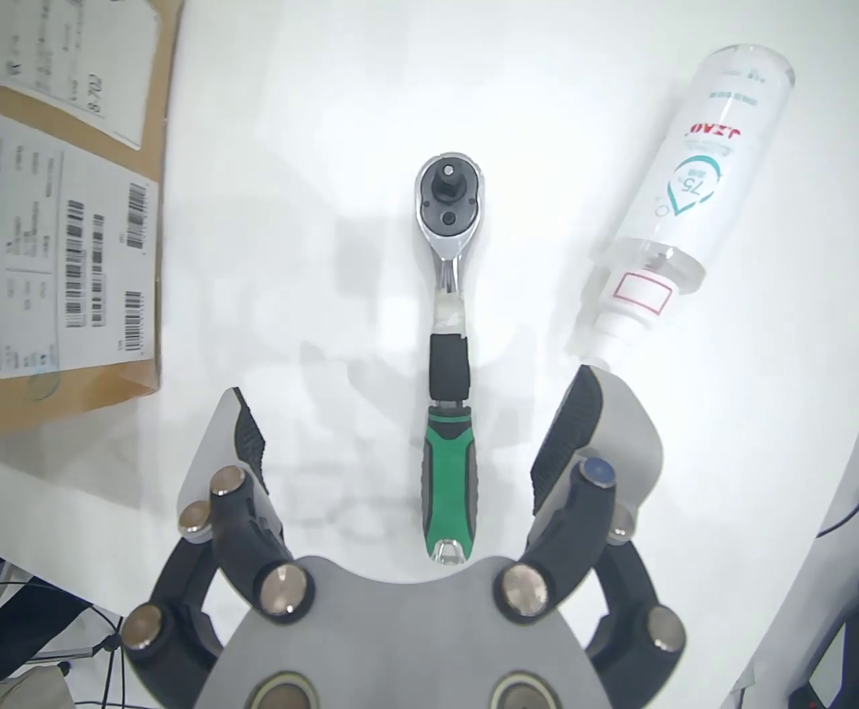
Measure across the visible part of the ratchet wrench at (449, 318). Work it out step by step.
Actual size ≈ 18.7 cm
Opposite edges: (449, 153), (449, 564)
Apparent size = 564 - 153 = 411 px
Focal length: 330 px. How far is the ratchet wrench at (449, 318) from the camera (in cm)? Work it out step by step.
Distance = focal length × actual size / apparent size = 330 × 18.7 / 411 = 15.0 cm
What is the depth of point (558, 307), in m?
0.17
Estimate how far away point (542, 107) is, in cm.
15.5
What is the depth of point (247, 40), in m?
0.17
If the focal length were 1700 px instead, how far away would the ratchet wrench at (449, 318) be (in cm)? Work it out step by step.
Distance = focal length × actual size / apparent size = 1700 × 18.7 / 411 = 77.3 cm
